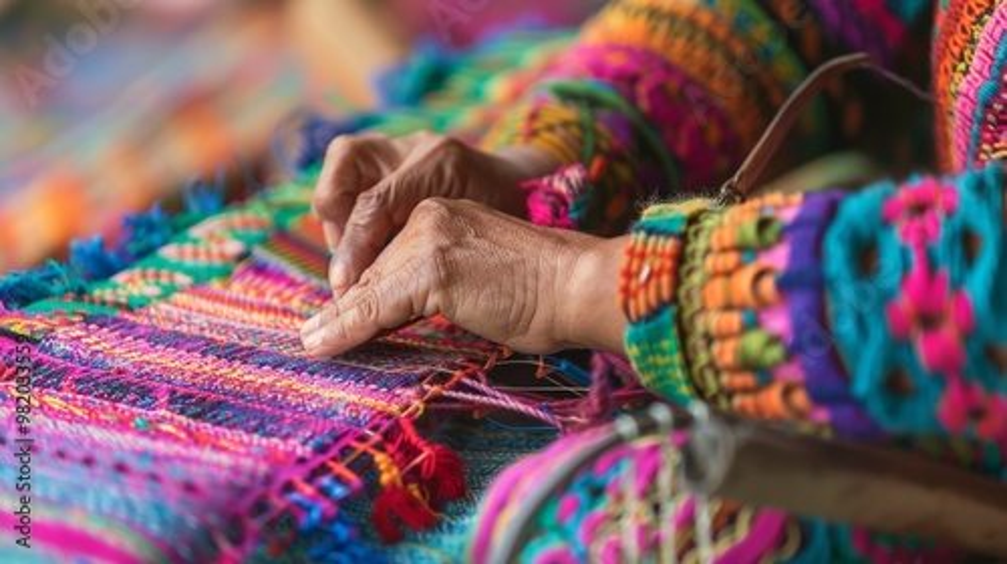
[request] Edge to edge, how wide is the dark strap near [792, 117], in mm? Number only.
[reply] 11
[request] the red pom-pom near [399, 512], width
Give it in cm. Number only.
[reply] 2.6
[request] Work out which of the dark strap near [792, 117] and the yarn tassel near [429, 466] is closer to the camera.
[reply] yarn tassel
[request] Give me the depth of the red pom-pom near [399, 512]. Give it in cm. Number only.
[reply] 77.8
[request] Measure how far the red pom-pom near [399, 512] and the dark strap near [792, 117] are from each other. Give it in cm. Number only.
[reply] 30.6
